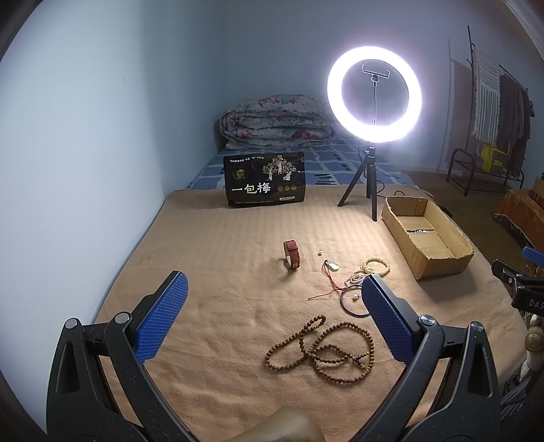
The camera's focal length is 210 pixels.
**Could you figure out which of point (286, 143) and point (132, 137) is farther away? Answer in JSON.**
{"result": "point (286, 143)"}

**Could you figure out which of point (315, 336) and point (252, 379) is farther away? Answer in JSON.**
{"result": "point (315, 336)"}

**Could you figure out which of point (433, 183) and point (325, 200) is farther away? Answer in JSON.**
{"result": "point (433, 183)"}

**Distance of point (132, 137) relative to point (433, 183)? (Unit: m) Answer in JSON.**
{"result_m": 2.189}

